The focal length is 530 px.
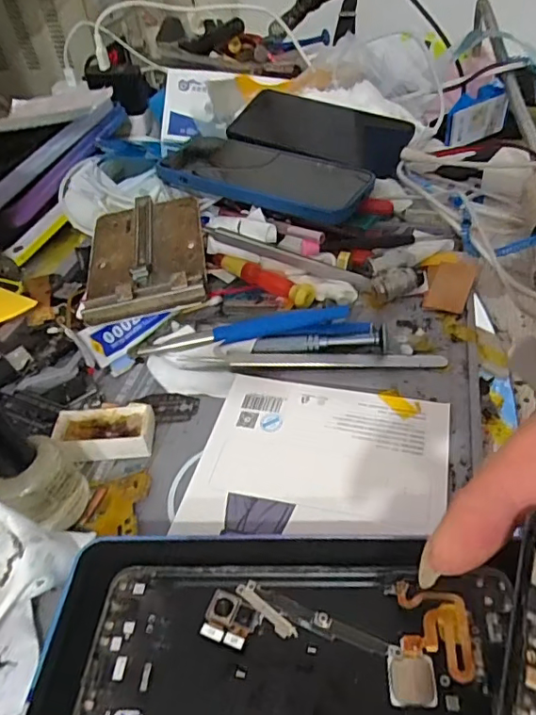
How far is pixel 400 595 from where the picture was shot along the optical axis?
0.656ft

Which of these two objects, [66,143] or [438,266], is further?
[66,143]

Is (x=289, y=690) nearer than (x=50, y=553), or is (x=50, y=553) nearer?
(x=289, y=690)

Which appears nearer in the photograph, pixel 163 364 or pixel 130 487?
pixel 130 487

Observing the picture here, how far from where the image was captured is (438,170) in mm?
436

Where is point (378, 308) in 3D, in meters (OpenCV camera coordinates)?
(0.072, -0.032, 0.341)

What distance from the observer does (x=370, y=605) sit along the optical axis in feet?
0.67

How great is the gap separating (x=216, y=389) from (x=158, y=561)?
0.11 m

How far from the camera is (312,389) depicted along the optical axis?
29.4cm

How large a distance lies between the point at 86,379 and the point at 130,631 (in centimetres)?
15.4

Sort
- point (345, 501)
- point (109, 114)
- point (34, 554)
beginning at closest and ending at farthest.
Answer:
point (34, 554) < point (345, 501) < point (109, 114)

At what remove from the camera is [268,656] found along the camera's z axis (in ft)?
0.64

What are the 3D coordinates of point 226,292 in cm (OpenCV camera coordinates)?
(-2.9, -4.6, 37.1)

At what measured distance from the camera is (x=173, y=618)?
21.0 centimetres

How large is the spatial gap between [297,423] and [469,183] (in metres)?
0.30

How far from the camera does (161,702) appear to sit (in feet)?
0.63

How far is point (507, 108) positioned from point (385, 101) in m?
0.12

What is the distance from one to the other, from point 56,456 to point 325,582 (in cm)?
12.9

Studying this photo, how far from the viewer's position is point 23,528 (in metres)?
0.22

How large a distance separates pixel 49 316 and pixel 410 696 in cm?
29.6

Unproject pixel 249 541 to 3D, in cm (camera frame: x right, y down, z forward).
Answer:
(-0.8, 7.5, 22.1)

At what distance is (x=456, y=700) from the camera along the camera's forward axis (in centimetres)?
17.9

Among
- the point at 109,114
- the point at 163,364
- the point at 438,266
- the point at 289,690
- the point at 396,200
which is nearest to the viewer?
the point at 289,690
